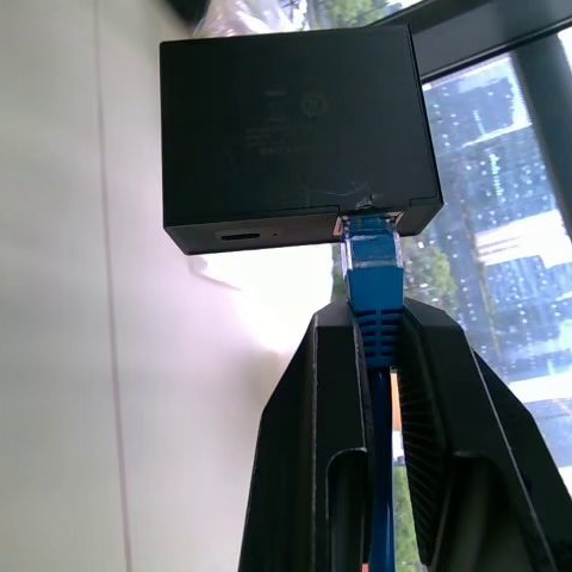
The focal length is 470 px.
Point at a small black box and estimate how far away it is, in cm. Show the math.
Location: (293, 131)
Edge pixels: (162, 149), (427, 127)
Size in pixels = √((427 − 162)² + (149 − 127)²) = 266 px
Physical size ≈ 5.6 cm
Depth = focal length × physical size / size in pixels = 470 × 5.6 / 266 = 9.9 cm
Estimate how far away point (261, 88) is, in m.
0.10
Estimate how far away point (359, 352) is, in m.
0.08
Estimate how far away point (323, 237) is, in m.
0.10
